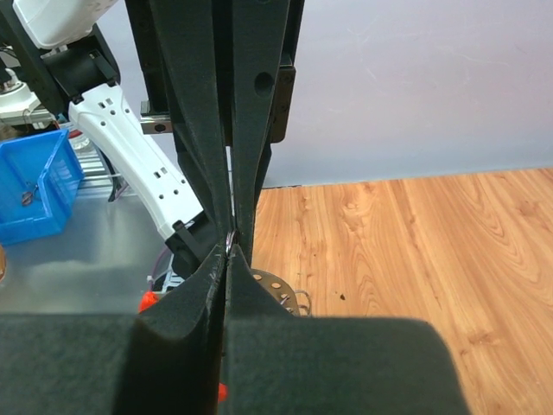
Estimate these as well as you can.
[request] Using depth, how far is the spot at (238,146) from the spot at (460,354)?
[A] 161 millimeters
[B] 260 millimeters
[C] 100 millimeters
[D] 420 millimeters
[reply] [D]
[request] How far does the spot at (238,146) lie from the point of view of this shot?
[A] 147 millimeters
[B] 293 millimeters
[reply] [A]
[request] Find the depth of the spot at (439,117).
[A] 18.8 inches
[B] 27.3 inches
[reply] [B]
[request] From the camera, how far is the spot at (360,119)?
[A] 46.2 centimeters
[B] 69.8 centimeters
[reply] [B]
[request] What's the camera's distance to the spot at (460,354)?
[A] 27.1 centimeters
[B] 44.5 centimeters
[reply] [B]
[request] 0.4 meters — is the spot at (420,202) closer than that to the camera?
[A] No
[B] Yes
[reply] [A]
